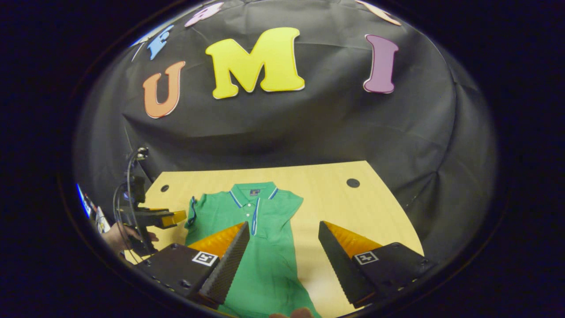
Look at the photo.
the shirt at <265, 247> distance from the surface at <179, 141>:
26.0 inches
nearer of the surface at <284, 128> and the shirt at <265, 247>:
The shirt at <265, 247>
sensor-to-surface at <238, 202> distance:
17.5 inches
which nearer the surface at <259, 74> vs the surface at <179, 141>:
The surface at <259, 74>
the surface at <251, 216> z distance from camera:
15.8 inches
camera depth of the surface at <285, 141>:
22.6 inches
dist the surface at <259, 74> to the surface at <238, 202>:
19.9 inches
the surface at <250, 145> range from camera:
23.3 inches
